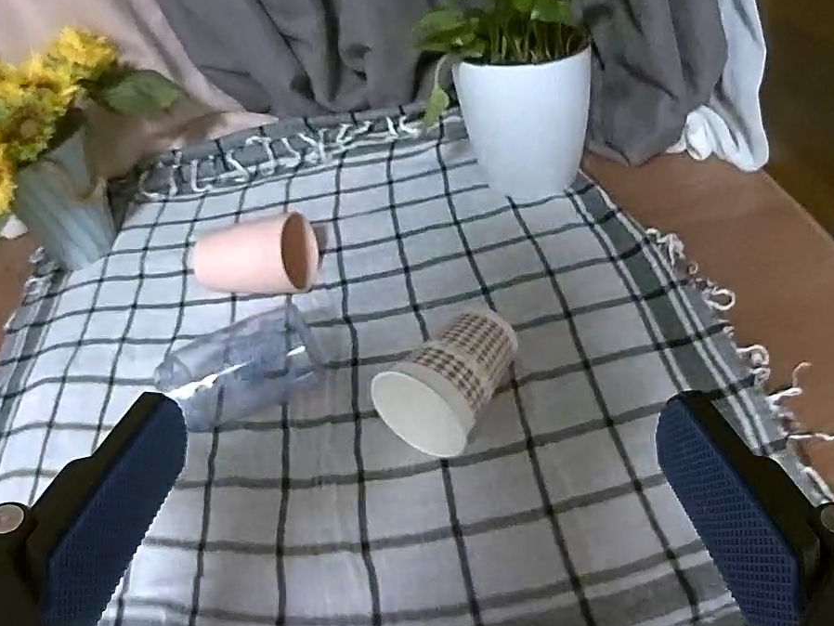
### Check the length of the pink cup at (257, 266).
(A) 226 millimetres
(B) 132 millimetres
(B) 132 millimetres

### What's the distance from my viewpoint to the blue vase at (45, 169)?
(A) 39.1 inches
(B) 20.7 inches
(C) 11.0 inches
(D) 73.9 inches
(B) 20.7 inches

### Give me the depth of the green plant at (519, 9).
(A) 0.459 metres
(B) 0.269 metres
(A) 0.459 metres

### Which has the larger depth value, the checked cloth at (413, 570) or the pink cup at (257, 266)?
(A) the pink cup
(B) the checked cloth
(A) the pink cup

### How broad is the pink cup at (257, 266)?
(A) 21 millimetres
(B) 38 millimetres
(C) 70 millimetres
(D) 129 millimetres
(C) 70 millimetres

